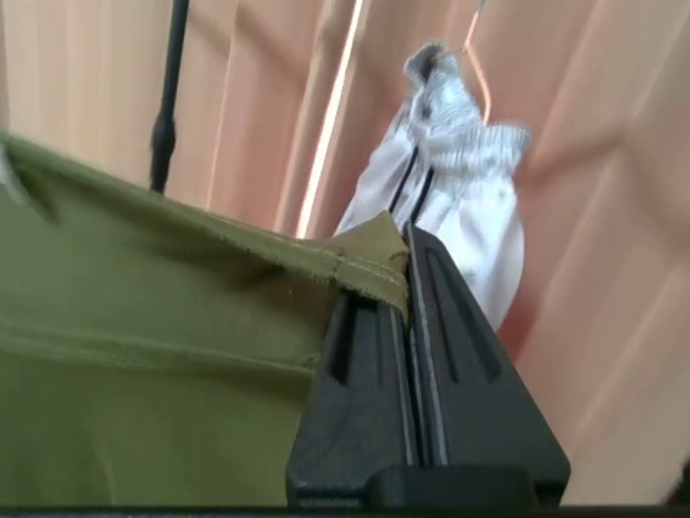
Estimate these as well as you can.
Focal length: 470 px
### What's the camera depth reading for the spot at pixel (216, 56) (m)? Roughly is fine.
The distance between the lens and the spot at pixel (216, 56) is 0.72 metres.

### What is the depth value of the spot at pixel (191, 82) (m)? Roughly is fine.
The spot at pixel (191, 82) is at a depth of 0.75 metres.

### What's the distance to the spot at pixel (286, 148) from the camera position (m)? Roughly is fine.
The spot at pixel (286, 148) appears at a camera distance of 0.71 metres.

### Work out how far the spot at pixel (574, 166) is from the camera's viewpoint. In m, please. Roughly is fine.
The depth of the spot at pixel (574, 166) is 0.48 metres.

### Please tell me whether the spot at pixel (654, 39) or the spot at pixel (249, 131) is farther from the camera.
Of the spot at pixel (654, 39) and the spot at pixel (249, 131), the one with the larger depth is the spot at pixel (249, 131).

